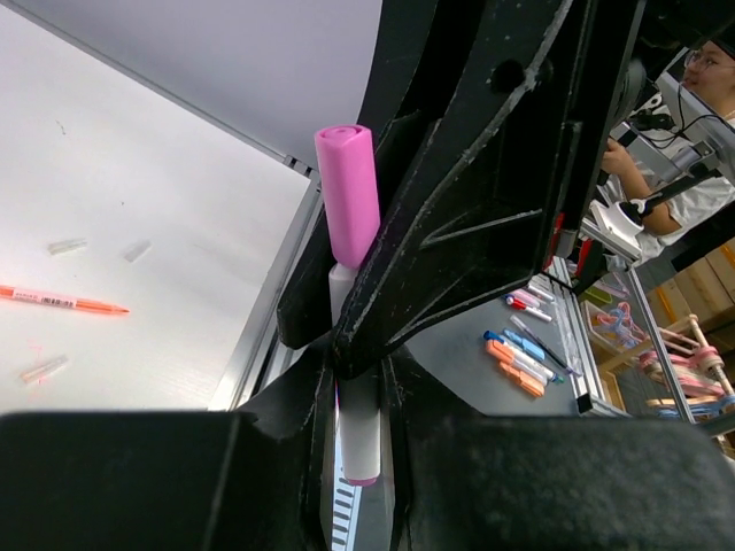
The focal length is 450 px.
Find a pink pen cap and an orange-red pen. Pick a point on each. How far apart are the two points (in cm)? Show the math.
Pink pen cap: at (346, 155), depth ≈ 9.2 cm
Orange-red pen: at (14, 293), depth ≈ 39.5 cm
Gap in the image plane ≈ 31.4 cm
Depth gap = 39.5 - 9.2 = 30.3 cm
Distance = √(gap in the image plane² + depth gap²) = √(31.4² + 30.3²) = 43.6 cm
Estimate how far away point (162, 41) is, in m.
0.715
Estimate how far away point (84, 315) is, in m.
0.418
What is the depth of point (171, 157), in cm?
60.8
